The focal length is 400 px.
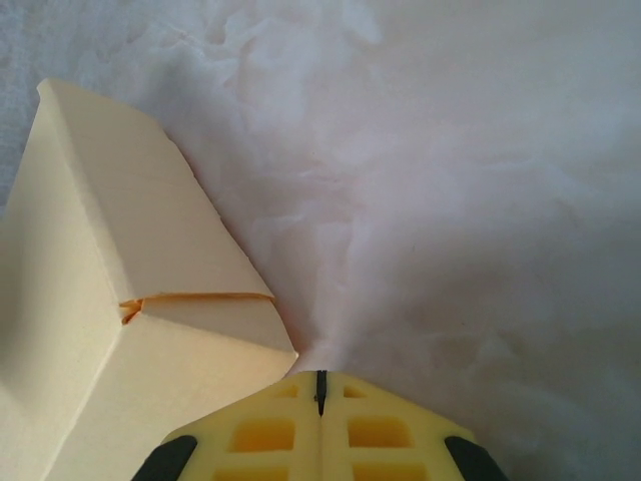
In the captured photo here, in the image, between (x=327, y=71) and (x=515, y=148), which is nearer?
(x=515, y=148)

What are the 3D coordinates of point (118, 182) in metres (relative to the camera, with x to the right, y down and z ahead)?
(-0.055, -0.017, 0.107)

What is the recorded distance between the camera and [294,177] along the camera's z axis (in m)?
0.113

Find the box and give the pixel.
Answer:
(110, 301)

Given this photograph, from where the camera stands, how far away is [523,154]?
2.98 inches

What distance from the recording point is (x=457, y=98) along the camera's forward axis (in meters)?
0.085

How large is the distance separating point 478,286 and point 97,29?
0.254m

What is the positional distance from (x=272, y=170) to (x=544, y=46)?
0.074 meters

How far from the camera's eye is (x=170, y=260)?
0.307 feet

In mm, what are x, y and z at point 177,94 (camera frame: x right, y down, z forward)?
(-58, -61, 160)

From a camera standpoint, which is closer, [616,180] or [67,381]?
[616,180]

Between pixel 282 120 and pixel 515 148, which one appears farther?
pixel 282 120

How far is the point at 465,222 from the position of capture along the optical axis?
81 millimetres

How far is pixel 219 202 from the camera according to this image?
0.135m

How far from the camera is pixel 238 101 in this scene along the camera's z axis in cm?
13.4

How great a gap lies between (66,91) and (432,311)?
0.133 meters

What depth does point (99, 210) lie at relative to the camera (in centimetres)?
9.4

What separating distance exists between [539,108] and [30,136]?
15.3cm
